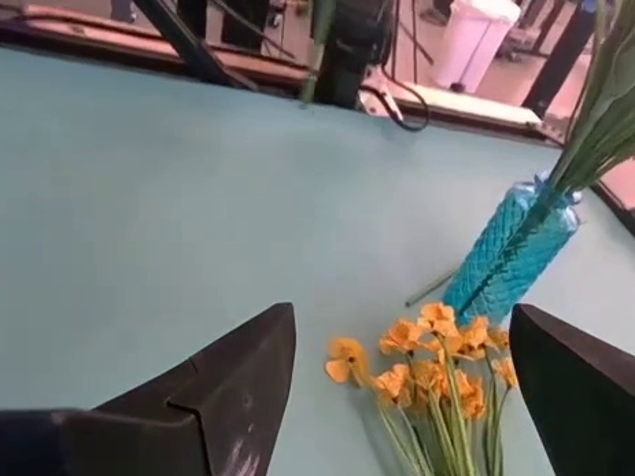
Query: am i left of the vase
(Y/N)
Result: Y.
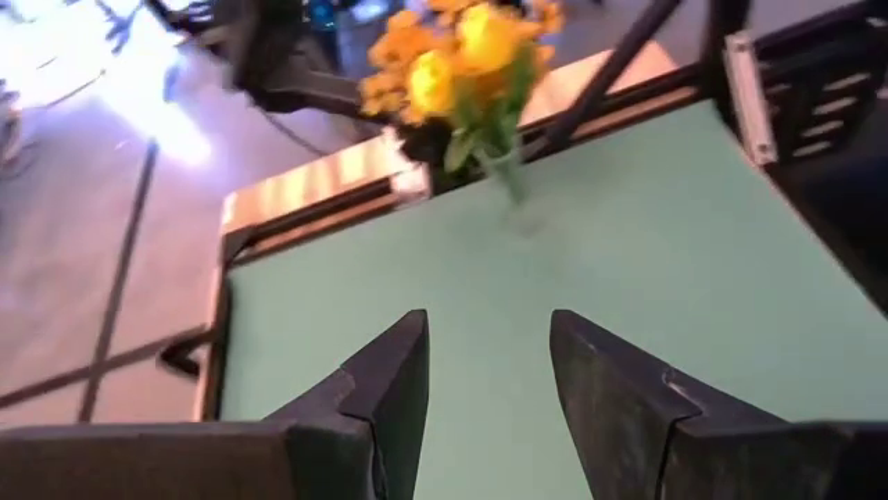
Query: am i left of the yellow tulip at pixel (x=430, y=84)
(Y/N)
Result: N.
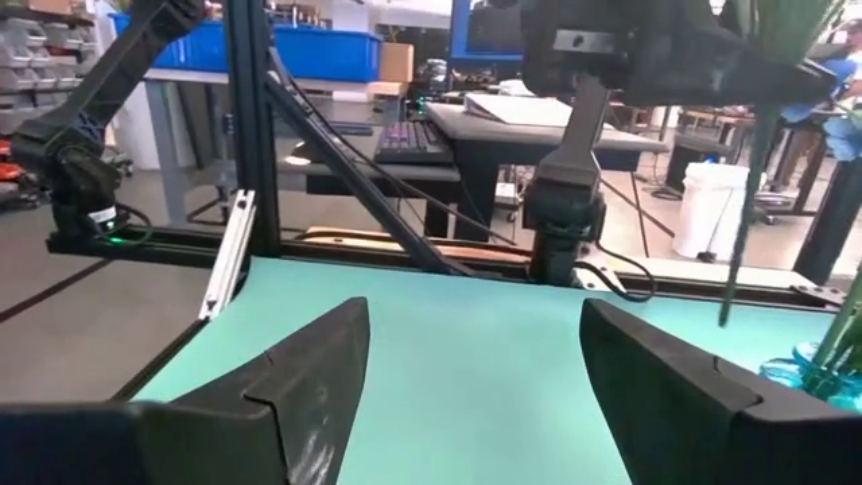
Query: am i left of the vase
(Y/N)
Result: Y.
